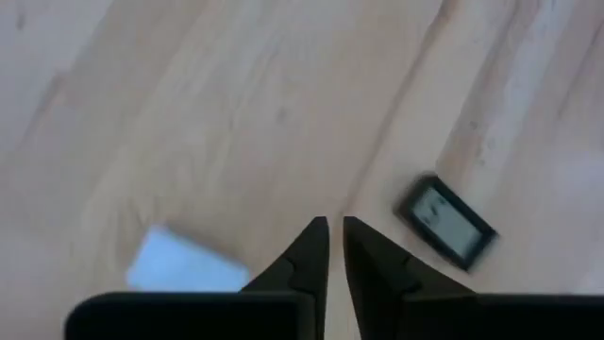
1. in the image, relative to the black-framed rectangle, is the light-blue block at pixel (183, 264) left or right?
left
2. would the gripper's fingertips end up short of the black-framed rectangle after going 2 in forward? Write 1 for yes and 0 for no.
1
3. In which vertical direction within the image would the gripper move away from the light-blue block at pixel (183, 264)?
up
